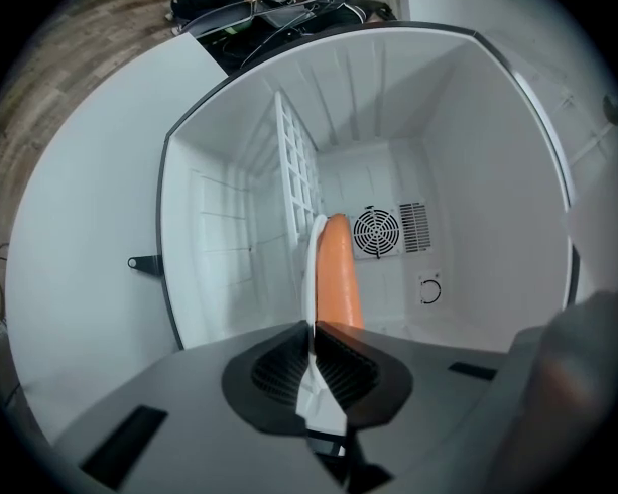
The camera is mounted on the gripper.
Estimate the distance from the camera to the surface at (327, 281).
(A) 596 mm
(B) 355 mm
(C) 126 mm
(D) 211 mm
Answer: C
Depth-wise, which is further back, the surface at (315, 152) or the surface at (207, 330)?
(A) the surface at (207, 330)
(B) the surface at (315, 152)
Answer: B
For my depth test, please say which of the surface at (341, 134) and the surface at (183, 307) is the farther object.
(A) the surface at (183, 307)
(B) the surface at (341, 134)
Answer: B
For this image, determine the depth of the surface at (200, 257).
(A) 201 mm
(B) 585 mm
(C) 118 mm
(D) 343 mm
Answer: A
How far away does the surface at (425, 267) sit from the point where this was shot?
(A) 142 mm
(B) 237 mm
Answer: B
